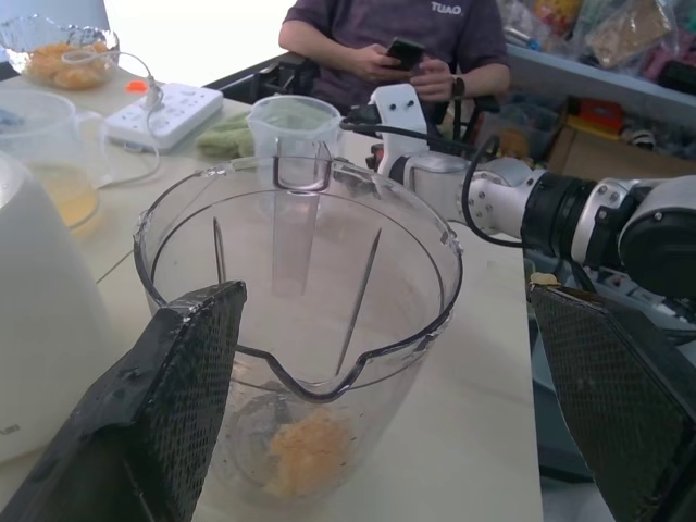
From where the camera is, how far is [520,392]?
0.352 metres

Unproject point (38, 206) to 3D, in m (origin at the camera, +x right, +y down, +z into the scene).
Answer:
(-0.163, -0.030, 0.228)

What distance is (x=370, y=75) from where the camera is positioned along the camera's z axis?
1.001 meters

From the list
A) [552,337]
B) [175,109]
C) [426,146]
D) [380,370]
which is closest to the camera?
[552,337]

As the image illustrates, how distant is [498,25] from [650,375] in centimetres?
121.9

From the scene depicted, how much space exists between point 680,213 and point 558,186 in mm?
82

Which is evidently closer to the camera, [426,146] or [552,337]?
[552,337]

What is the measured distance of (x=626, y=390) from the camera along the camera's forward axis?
66mm

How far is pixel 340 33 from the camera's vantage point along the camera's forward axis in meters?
1.097

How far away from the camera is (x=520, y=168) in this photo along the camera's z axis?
0.341m

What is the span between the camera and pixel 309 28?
106.3 cm

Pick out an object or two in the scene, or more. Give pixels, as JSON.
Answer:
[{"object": "seated person", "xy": [402, 44]}]

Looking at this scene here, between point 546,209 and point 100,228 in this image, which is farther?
point 100,228

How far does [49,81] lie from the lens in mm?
627

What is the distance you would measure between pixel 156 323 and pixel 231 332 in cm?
2.3

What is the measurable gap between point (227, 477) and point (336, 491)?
67mm

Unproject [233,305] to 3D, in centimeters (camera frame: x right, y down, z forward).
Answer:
(-2.4, 0.9, 9.3)

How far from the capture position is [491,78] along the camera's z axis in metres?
1.073
